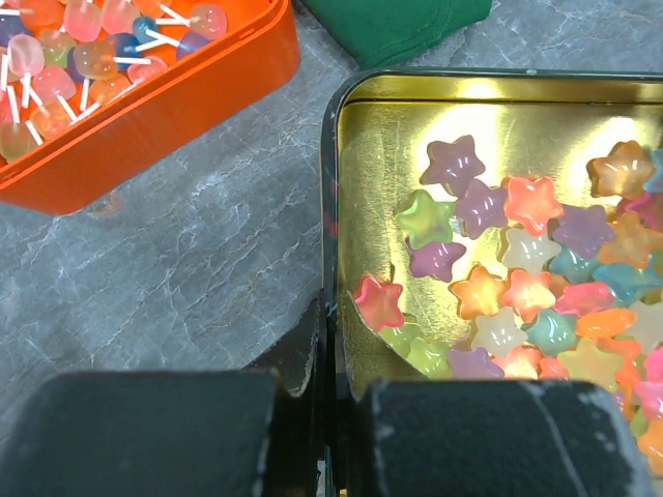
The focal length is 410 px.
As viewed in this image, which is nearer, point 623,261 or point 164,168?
point 623,261

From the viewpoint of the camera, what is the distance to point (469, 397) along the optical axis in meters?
0.033

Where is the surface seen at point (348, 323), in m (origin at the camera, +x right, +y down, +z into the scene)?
(0.003, 0.020, 0.109)

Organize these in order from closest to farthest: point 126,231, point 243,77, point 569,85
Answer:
point 569,85 → point 243,77 → point 126,231

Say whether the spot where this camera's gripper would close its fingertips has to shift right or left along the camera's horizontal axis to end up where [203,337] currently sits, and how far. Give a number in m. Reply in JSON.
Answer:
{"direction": "left", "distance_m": 0.074}

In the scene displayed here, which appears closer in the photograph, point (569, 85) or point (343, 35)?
point (569, 85)

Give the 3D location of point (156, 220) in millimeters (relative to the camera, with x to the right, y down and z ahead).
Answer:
(-105, -18, 235)

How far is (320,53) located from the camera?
0.244 m

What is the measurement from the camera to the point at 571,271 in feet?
0.519

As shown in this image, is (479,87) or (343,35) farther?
(343,35)

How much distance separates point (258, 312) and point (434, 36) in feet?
0.600

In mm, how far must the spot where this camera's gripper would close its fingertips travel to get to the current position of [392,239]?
32

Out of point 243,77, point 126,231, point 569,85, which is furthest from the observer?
point 126,231

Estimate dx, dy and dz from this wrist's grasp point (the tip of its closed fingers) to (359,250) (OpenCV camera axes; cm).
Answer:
(1.0, -1.9, 0.5)

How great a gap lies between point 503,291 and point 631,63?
189 millimetres

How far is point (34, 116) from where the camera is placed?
0.757ft

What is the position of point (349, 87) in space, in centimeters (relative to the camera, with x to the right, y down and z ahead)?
(0.4, -5.7, 14.1)

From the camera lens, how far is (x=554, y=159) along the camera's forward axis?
0.507 ft

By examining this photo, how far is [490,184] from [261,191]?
132 millimetres

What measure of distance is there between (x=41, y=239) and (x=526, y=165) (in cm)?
26.0

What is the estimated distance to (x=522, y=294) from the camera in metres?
0.157

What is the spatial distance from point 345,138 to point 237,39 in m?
0.085

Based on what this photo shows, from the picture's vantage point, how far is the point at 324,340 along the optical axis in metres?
0.098

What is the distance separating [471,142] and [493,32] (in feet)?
0.449

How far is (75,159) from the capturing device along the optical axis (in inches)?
7.69

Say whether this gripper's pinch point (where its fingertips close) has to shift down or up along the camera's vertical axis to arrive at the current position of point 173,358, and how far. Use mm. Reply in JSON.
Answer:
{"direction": "down", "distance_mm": 42}

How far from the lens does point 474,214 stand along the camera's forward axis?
0.154 m
